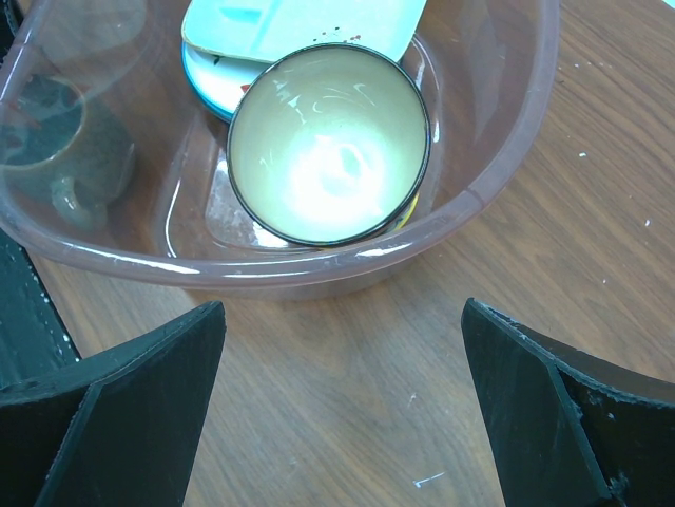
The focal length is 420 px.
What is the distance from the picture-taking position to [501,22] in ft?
1.035

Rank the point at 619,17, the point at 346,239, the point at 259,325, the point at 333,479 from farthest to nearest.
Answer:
the point at 619,17 → the point at 259,325 → the point at 333,479 → the point at 346,239

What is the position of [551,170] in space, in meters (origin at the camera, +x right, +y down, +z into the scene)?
(0.197, -0.086, 0.395)

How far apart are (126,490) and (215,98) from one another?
1.167 feet

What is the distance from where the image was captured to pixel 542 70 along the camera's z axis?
23.7 cm

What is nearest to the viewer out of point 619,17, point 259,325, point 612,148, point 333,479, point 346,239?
point 346,239

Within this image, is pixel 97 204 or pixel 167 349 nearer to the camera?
pixel 167 349

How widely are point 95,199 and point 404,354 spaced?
0.294 m

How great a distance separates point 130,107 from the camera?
1.325ft

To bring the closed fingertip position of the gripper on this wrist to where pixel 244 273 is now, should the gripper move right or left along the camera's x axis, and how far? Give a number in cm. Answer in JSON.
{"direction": "left", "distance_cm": 4.8}

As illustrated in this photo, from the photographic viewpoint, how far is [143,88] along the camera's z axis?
42.9cm

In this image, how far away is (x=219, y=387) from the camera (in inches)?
13.33

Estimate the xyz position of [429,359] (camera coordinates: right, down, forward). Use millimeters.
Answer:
(69, 82, 341)

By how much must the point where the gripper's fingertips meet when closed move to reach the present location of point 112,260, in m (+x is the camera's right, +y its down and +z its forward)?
(-0.115, -0.018, 0.056)

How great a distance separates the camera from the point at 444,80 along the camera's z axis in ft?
1.388

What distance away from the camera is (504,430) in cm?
11.1

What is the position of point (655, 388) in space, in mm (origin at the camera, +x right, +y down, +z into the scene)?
(54, 22, 71)

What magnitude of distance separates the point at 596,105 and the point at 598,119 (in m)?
0.018

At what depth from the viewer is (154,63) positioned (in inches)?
16.91

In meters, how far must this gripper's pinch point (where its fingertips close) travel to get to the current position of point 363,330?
0.206

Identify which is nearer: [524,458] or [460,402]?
[524,458]

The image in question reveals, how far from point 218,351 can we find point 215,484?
0.756ft

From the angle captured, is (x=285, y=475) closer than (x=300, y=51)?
No

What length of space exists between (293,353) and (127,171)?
23.3cm

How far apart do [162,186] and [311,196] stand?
0.191 metres

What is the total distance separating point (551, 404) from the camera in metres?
0.085

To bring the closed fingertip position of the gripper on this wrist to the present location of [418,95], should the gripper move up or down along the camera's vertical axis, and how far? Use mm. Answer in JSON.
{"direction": "up", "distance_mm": 115}
